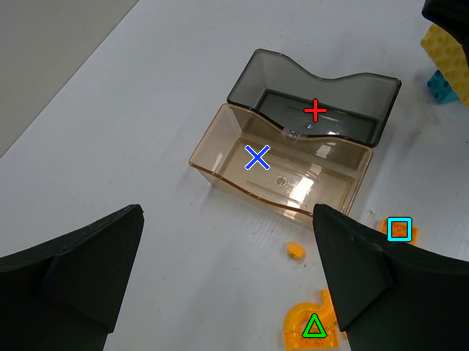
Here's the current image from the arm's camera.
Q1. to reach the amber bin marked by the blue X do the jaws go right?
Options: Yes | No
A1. Yes

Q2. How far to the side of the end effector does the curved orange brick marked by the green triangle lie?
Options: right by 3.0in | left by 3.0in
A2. right by 3.0in

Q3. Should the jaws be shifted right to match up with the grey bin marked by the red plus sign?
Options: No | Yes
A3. Yes

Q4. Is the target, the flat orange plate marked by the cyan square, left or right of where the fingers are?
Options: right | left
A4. right

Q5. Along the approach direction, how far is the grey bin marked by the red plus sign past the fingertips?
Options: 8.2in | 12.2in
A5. 8.2in

